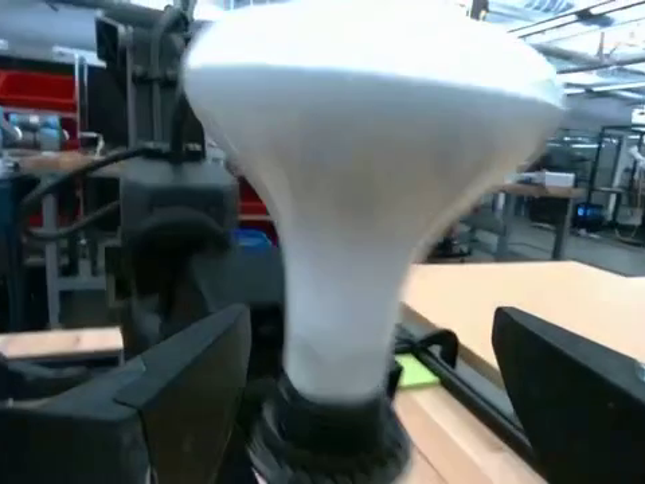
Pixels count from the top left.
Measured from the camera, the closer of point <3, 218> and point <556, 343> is point <556, 343>.
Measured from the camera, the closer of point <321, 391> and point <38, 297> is point <321, 391>.
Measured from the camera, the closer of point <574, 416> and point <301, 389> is point <574, 416>.
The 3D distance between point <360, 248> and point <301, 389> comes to 61 mm.
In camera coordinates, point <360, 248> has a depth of 134 mm.
